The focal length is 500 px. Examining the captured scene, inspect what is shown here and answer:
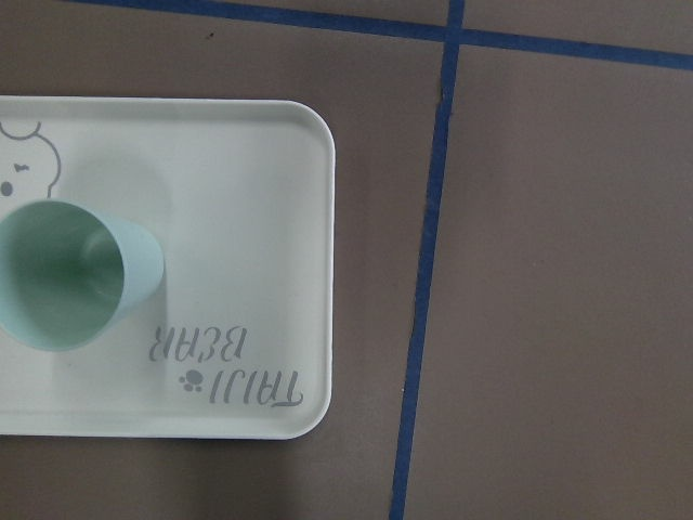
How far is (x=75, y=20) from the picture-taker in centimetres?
32.4

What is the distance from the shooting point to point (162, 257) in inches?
13.11

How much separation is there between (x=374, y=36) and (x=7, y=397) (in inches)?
13.61

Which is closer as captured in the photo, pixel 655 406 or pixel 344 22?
pixel 344 22

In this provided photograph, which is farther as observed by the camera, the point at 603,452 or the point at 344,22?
the point at 603,452

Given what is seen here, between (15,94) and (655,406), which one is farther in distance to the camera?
(655,406)

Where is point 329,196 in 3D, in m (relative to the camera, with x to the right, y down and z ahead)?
(-0.012, -0.041, 0.331)

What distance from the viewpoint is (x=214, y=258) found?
335 millimetres

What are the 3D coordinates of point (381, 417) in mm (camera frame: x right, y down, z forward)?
(23, 110, 345)

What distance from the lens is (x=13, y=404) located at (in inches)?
13.37

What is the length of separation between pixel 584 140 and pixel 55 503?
43.9 centimetres

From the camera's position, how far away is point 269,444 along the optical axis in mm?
346

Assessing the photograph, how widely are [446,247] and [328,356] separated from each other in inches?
4.28

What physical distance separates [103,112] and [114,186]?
4.9 centimetres

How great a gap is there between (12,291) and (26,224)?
0.121 ft

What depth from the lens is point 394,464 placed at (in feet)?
1.141

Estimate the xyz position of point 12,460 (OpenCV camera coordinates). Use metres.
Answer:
(-0.232, 0.140, 0.344)

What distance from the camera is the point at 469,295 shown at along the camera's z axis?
0.340 meters

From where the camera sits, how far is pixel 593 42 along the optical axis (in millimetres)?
329

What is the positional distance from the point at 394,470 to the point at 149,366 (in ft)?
0.599

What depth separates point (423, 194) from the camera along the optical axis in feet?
1.099
